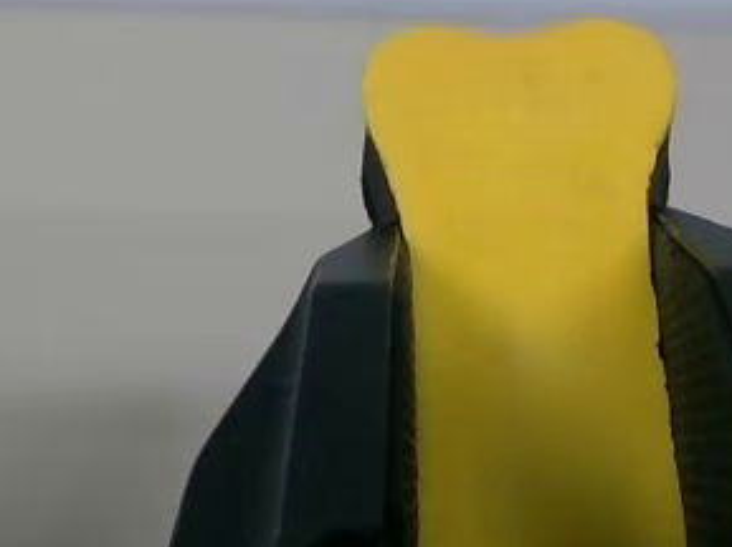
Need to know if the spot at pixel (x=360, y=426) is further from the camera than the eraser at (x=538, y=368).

No.

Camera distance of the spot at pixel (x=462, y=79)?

~100 millimeters.

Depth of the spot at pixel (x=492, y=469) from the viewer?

~86 millimeters.

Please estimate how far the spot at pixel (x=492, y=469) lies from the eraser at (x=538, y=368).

~9 millimeters.

